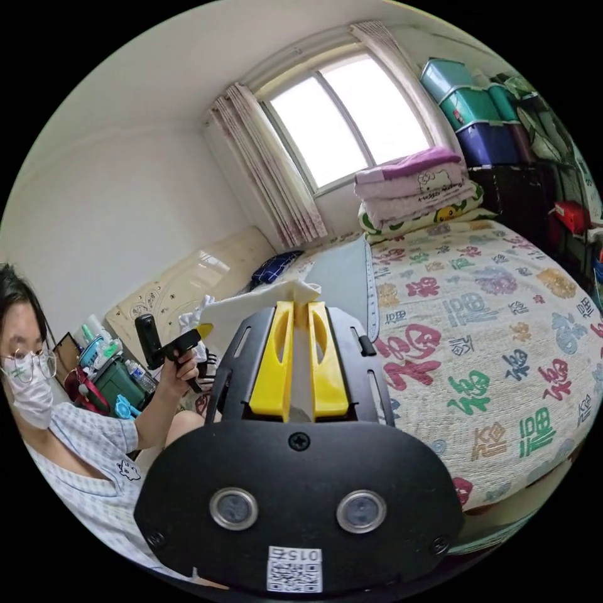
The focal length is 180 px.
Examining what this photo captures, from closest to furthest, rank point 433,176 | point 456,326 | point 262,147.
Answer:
point 456,326
point 433,176
point 262,147

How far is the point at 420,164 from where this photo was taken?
835mm

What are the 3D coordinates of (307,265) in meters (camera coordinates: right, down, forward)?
(0.065, -0.409, 1.776)

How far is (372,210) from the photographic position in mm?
1188

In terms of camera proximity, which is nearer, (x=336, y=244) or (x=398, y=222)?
(x=398, y=222)

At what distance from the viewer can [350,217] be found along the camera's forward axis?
1.900 meters

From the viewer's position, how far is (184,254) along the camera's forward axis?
1.590 meters

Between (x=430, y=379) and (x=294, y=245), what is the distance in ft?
7.380

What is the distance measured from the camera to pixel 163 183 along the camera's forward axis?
1.379m

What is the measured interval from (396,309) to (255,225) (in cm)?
240.8

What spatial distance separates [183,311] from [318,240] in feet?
5.810

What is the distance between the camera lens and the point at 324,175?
1988mm

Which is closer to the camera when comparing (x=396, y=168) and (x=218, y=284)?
(x=396, y=168)

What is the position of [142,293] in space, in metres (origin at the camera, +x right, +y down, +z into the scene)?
(-1.415, -0.110, 1.193)

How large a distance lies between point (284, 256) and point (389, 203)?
4.692 feet

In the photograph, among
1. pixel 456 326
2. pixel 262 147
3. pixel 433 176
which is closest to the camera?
pixel 456 326

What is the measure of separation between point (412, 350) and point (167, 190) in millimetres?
2578

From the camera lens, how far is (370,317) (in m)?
0.698

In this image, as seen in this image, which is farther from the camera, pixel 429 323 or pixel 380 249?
pixel 380 249

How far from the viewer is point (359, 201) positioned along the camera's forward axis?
1743 millimetres

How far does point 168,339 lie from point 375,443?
1711mm

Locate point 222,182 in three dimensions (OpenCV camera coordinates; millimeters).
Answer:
(-1146, -1792, 2069)

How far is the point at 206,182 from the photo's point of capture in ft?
6.072
